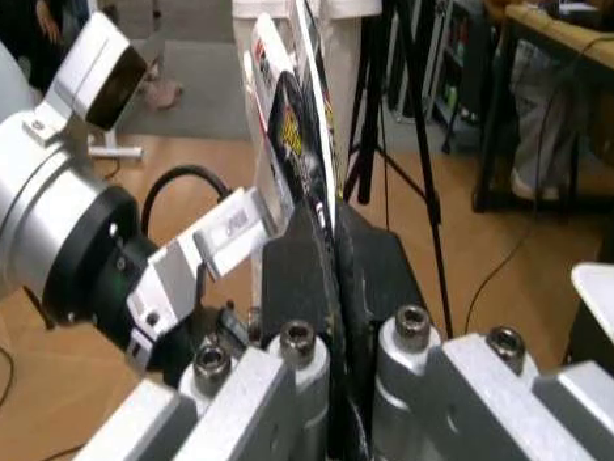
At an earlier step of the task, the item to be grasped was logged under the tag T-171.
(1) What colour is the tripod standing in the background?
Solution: The tripod is black.
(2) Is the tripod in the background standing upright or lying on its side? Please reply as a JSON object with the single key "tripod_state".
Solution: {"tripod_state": "upright"}
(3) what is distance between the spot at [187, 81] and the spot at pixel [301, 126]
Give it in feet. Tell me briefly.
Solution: About 11.7 ft.
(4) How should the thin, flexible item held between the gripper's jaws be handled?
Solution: It should be held with gentle, steady pressure so that it is neither crushed nor allowed to slip.
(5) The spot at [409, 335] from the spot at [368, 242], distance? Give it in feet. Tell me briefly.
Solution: Somewhere around 0.1 ft.
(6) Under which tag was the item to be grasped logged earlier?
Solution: Tag T-171
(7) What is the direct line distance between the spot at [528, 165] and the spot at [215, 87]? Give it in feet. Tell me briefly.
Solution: 7.6 ft
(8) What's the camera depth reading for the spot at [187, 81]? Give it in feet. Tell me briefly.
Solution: It's about 11.3 ft away.
